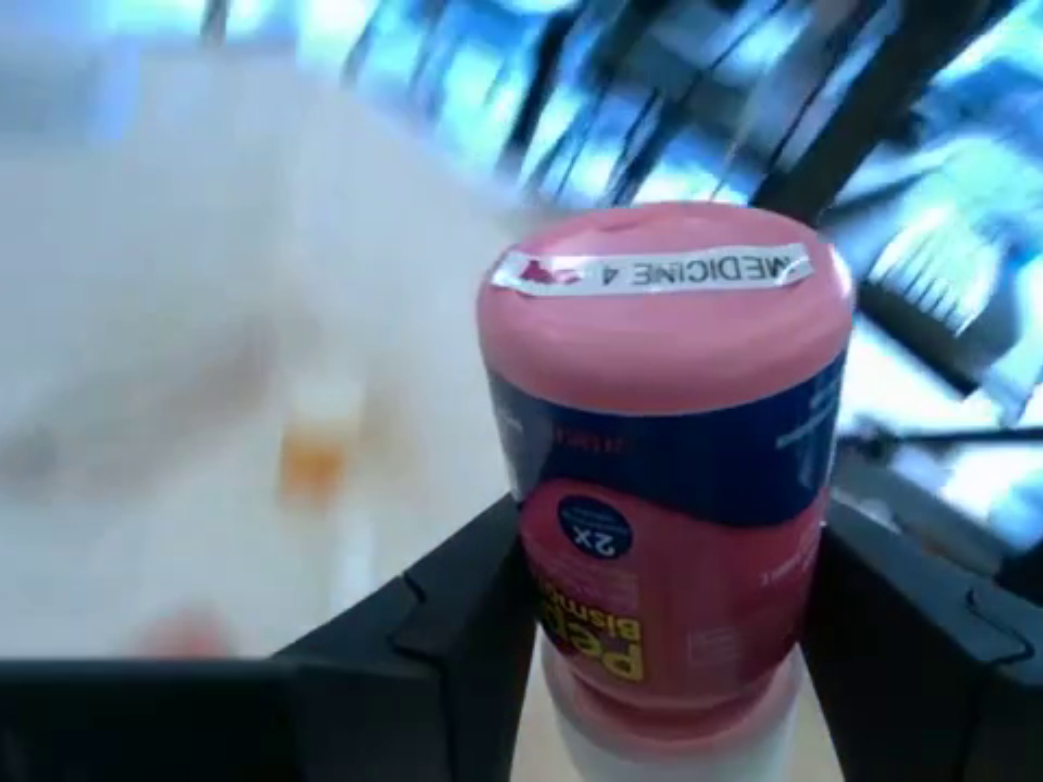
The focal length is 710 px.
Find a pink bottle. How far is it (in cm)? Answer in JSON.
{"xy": [668, 307], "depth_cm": 6.6}
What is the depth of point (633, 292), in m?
0.068
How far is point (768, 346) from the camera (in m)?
0.063
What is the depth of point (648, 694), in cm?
8.5
